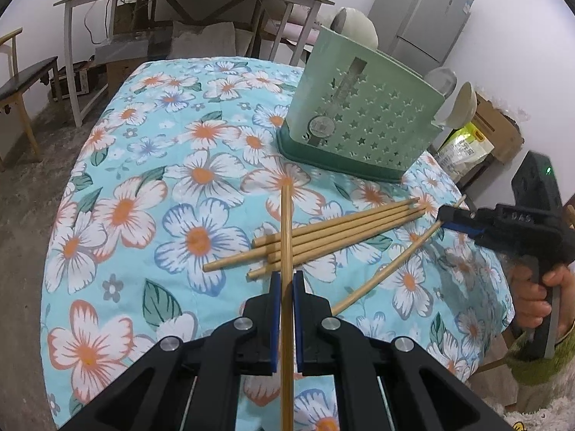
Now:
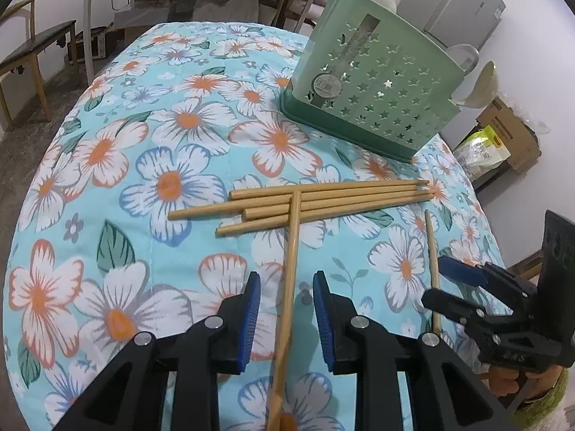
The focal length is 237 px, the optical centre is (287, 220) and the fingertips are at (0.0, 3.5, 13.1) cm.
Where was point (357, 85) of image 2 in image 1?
[349, 123]
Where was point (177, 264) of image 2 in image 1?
[220, 311]
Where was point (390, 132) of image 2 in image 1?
[381, 159]
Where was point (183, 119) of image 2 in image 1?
[198, 175]
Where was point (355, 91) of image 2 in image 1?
[348, 128]
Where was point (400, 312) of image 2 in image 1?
[408, 318]
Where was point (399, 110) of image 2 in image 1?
[387, 139]
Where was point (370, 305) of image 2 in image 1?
[382, 318]
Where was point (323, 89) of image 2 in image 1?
[318, 130]
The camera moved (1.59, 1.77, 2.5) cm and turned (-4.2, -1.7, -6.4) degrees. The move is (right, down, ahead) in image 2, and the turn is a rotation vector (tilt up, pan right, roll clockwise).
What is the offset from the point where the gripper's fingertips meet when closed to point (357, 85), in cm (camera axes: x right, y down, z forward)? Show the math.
Match in image 1: (349, 123)
Lens distortion: too large to triangulate
Estimated depth ≈ 18.3 cm
Right of the camera ≈ 6.4 cm
Down from the camera ≈ -12.3 cm
From the fingertips = (right, down, depth) − fingertips = (6.4, -12.3, 18.3) − (0.0, 3.5, 13.1) = (6.4, -15.8, 5.2) cm
Between the fingers? no
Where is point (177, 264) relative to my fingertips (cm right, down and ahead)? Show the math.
Match in image 1: (220, 311)
Lens distortion: small
Without the rotation = (220, 311) rotated by (4.2, 1.7, 6.4) degrees = (221, 284)
Shift in x = 221 − 177 = 44 px
Pixels from centre = 221 − 287 = -66 px
Depth = (focal length × move right − pixels from centre × move ahead) / shift = (237 × 1.59 − (-66) × 2.5) / 44 = (376.83 − (-165)) / 44 = 541.83 / 44 = 12.3 cm
Right of the camera ≈ -6.3 cm
Down from the camera ≈ 2.5 cm
From the fingertips = (right, down, depth) − fingertips = (-6.3, 2.5, 12.3) − (0.0, 3.5, 13.1) = (-6.3, -1.0, -0.8) cm
Between the fingers? no
